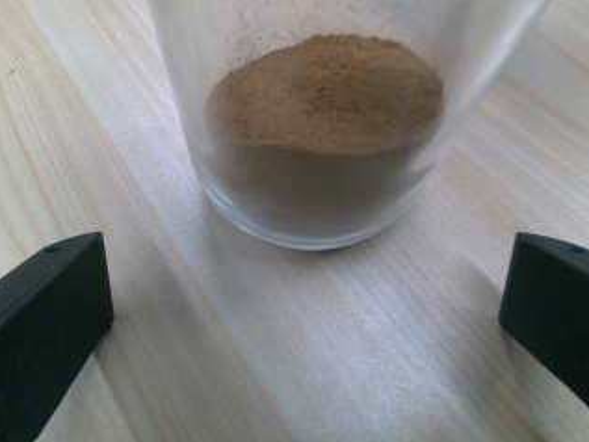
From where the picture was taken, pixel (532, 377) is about 12.2cm away.
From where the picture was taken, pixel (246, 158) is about 8.3cm away.
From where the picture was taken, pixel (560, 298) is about 8.2cm away.
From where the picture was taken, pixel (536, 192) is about 15.1cm away.
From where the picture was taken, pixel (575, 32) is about 19.2cm away.
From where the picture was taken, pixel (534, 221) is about 14.6cm away.
